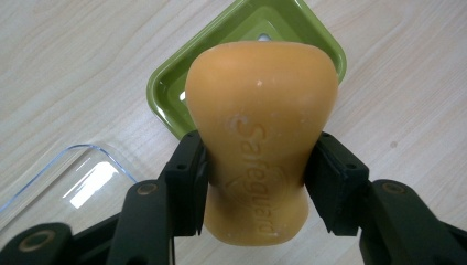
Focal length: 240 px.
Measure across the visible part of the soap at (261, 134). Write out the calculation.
True size: about 7.5 cm
Endpoints: (261, 41), (261, 245)
Size in pixels = 245 - 41 = 204 px
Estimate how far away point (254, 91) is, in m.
0.069
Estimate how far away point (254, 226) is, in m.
0.091
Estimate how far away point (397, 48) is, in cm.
21.3
